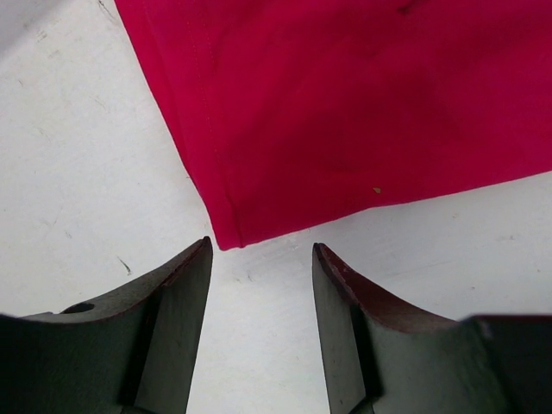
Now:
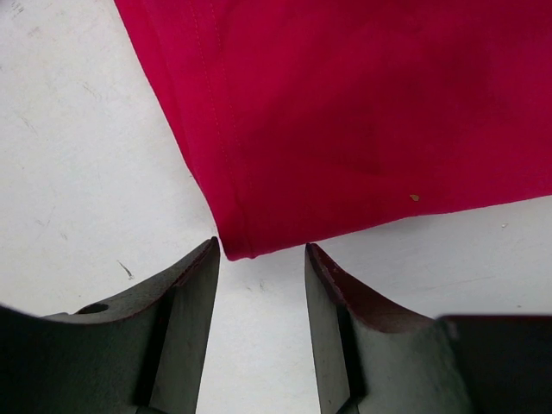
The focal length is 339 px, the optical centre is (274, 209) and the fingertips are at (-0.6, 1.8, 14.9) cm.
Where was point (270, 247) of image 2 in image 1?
[257, 238]
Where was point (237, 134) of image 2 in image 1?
[228, 139]
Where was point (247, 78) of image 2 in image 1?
[236, 93]
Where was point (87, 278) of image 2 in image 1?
[88, 274]
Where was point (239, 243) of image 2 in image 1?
[230, 235]
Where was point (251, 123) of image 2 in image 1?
[240, 130]
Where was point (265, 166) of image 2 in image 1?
[252, 166]
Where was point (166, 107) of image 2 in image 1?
[168, 117]
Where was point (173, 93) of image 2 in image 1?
[174, 106]
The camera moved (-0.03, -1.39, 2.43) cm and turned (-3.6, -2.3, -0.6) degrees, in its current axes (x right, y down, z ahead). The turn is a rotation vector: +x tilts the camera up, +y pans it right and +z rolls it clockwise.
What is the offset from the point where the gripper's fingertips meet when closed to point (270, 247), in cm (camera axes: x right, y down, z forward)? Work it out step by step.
In image 1: (257, 238)
Lens distortion: small
With the camera's turn undone = (257, 238) rotated by (3.6, 2.3, 0.6) degrees = (270, 216)
Parallax in y = 216 - 247 = -31 px
Pixels from centre = 216 - 209 = 7 px
Depth = (focal length * move down - pixels from centre * move ahead) / parallax = (339 * (-1.39) - 7 * 2.43) / (-31) = (-471.21 - 17.01) / (-31) = -488.22 / (-31) = 15.7 cm
Right of the camera = (x - centre x) * depth / focal length = (270 - 274) * 15.7 / 339 = -0.2 cm
Down from the camera = (y - centre y) * depth / focal length = (247 - 209) * 15.7 / 339 = 1.8 cm
Offset = (right, down, depth) - fingertips = (-0.2, 1.8, 15.7) - (-0.6, 1.8, 14.9) = (0.4, 0.0, 0.8) cm
Between the fingers? yes
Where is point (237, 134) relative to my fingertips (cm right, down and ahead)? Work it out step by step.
In image 1: (228, 139)
Lens distortion: small
With the camera's turn undone = (228, 139) rotated by (3.6, 2.3, 0.6) degrees = (242, 116)
Parallax in y = 116 - 134 = -18 px
Pixels from centre = 116 - 209 = -93 px
Depth = (focal length * move down - pixels from centre * move ahead) / parallax = (339 * (-1.39) - (-93) * 2.43) / (-18) = (-471.21 - (-225.99)) / (-18) = -245.22 / (-18) = 13.6 cm
Right of the camera = (x - centre x) * depth / focal length = (237 - 274) * 13.6 / 339 = -1.5 cm
Down from the camera = (y - centre y) * depth / focal length = (134 - 209) * 13.6 / 339 = -3.0 cm
Offset = (right, down, depth) - fingertips = (-1.5, -3.0, 13.6) - (-0.6, 1.8, 14.9) = (-0.9, -4.8, -1.3) cm
Between the fingers? no
